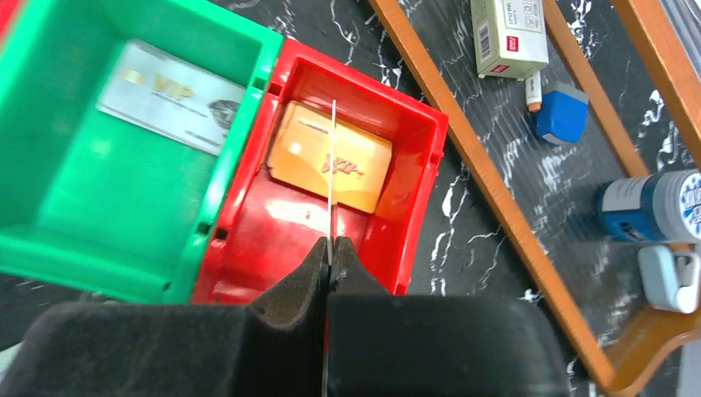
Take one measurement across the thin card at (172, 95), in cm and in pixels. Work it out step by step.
True size ≈ 5.6 cm
Edge pixels: (157, 132), (186, 62)
Size in pixels = √((186 − 157)² + (132 − 62)²) = 76 px
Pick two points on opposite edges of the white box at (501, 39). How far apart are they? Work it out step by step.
True size ≈ 5.9 cm
Edge pixels: (474, 42), (545, 35)
Size in pixels = √((545 − 474)² + (42 − 35)²) = 71 px
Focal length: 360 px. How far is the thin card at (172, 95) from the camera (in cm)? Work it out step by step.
Depth = focal length × true size ÷ size in pixels = 360 × 5.6 ÷ 76 = 26.5 cm
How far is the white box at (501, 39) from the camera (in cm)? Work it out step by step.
Depth = focal length × true size ÷ size in pixels = 360 × 5.9 ÷ 71 = 29.9 cm
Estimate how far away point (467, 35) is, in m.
0.34
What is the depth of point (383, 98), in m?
0.23
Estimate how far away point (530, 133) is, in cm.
35.7
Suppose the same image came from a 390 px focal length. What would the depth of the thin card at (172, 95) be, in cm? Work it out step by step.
Depth = focal length × true size ÷ size in pixels = 390 × 5.6 ÷ 76 = 28.7 cm
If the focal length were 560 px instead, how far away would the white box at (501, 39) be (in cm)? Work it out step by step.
Depth = focal length × true size ÷ size in pixels = 560 × 5.9 ÷ 71 = 46.5 cm
